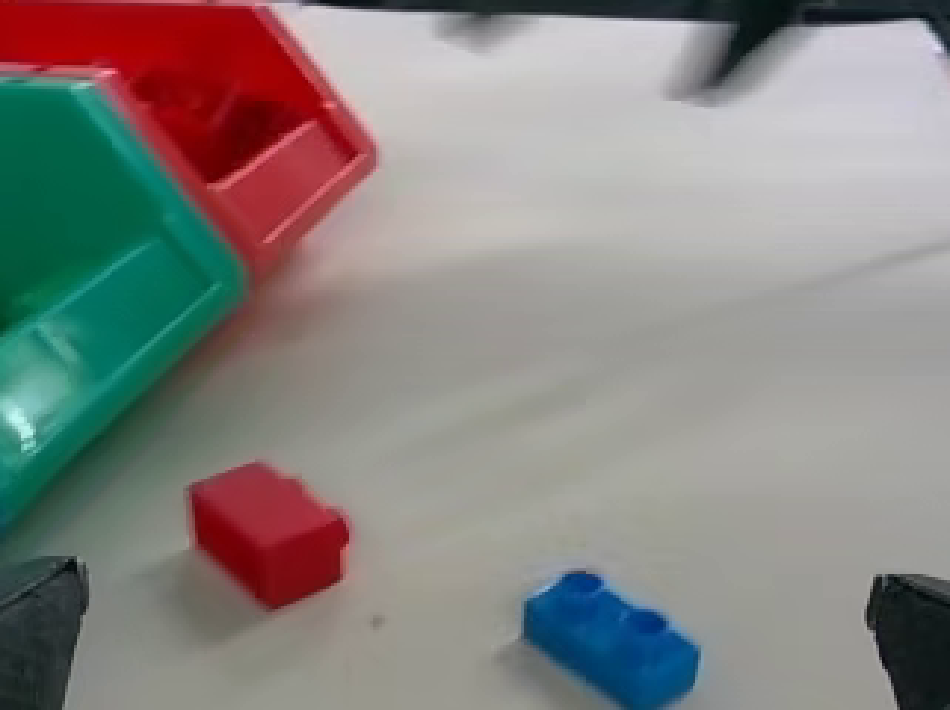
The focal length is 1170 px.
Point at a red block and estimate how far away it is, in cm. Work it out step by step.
Position in the image: (270, 531)
Endpoints: (204, 479), (335, 585)
Apparent size = √((335 - 204)² + (585 - 479)²) = 169 px
Real size ≈ 3.6 cm
Distance from the camera = focal length × real size / apparent size = 1170 × 3.6 / 169 = 24.9 cm
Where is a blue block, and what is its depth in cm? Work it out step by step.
Position in the image: (611, 643)
Endpoints: (537, 589), (685, 692)
Apparent size = √((685 - 537)² + (692 - 589)²) = 180 px
Real size ≈ 3.3 cm
Distance from the camera = focal length × real size / apparent size = 1170 × 3.3 / 180 = 21.4 cm
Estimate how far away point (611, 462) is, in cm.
27.3
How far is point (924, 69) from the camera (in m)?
0.59
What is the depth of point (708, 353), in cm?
31.7
